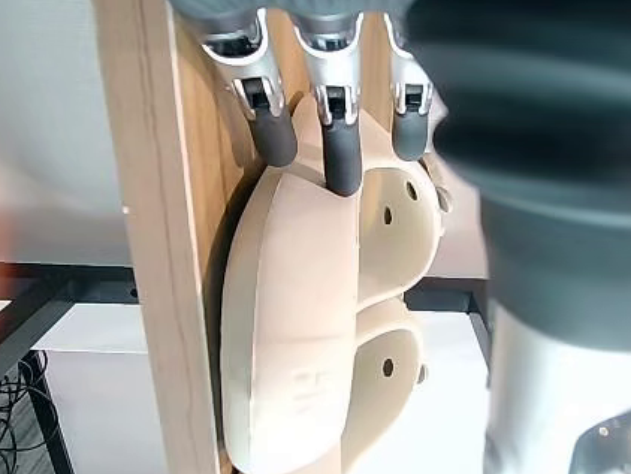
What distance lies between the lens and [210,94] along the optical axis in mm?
106

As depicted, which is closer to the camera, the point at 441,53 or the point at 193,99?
the point at 441,53

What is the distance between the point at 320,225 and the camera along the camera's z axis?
126 mm

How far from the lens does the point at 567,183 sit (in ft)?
0.14

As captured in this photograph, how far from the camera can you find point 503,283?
6.0 centimetres

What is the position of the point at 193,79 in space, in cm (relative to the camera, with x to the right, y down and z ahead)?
(-2.5, -3.3, 9.9)

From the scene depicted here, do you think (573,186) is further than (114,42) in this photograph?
No

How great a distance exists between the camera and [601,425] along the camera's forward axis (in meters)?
0.06

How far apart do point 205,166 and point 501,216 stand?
0.07 metres

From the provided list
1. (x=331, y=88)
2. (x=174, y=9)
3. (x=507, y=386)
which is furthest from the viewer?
(x=331, y=88)

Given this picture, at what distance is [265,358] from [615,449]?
75 millimetres

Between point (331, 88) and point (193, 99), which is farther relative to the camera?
point (331, 88)

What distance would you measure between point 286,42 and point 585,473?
0.421 ft

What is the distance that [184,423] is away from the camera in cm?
13.0

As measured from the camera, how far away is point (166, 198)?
0.305 feet

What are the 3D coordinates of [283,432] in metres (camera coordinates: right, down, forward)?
(-0.008, 0.051, 0.120)

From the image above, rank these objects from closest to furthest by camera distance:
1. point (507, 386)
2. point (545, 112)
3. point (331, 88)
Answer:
point (545, 112), point (507, 386), point (331, 88)

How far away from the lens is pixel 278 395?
4.55 inches

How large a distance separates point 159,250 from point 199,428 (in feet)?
0.19

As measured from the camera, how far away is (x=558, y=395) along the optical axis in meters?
0.06

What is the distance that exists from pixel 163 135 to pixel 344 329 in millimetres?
65

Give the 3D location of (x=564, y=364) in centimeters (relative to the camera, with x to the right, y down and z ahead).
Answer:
(3.3, 1.7, 5.6)
